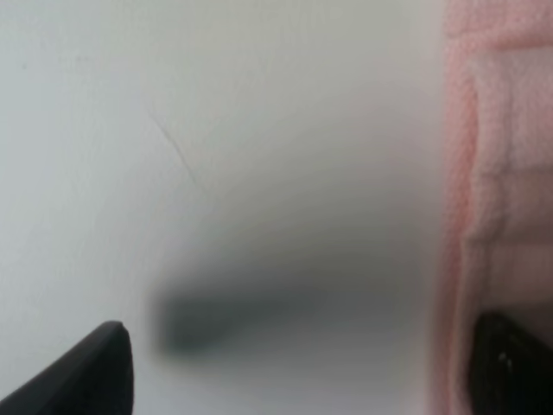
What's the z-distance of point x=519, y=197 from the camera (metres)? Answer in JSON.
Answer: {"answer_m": 0.107}
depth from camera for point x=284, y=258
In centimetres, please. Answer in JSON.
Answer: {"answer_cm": 11.9}
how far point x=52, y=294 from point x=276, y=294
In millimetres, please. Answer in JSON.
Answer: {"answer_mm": 54}
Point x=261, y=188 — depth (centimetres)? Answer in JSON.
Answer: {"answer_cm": 11.5}
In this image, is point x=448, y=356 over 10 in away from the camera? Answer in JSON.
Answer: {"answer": false}
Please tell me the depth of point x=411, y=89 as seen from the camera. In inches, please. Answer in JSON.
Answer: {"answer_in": 4.2}
